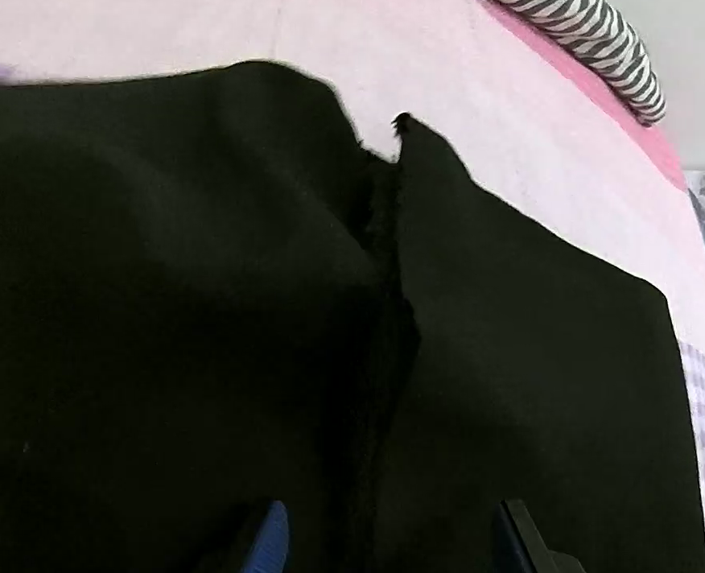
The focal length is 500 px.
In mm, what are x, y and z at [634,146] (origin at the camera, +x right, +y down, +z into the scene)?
(307, -171, 477)

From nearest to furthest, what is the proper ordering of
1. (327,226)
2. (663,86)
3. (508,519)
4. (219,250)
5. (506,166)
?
(508,519) < (219,250) < (327,226) < (506,166) < (663,86)

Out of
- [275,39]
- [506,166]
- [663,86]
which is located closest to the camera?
[275,39]

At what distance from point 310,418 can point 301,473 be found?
0.015 metres

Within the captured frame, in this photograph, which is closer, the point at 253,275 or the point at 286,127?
the point at 253,275

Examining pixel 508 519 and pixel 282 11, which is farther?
pixel 282 11

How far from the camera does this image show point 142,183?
0.369 feet

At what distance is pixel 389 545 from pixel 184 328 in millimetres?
78

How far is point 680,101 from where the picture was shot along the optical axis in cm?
66.1

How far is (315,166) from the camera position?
157 millimetres

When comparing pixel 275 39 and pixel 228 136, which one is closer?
pixel 228 136

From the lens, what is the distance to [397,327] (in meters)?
0.140

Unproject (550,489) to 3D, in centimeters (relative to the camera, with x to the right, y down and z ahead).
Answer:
(7.2, 7.3, 16.0)

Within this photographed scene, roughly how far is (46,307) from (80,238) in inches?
0.67

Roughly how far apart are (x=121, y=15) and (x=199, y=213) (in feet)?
0.352

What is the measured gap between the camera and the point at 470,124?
0.257m

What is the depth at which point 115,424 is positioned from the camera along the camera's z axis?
0.099 metres

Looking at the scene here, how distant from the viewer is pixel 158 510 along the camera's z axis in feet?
0.319

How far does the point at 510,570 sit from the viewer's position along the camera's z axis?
0.279ft

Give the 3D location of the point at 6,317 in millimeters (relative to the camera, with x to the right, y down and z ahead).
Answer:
(-76, 3, 90)

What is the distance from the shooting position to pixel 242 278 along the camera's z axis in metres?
0.119

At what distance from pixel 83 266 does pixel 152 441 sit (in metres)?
0.043

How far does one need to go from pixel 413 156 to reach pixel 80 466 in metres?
0.148
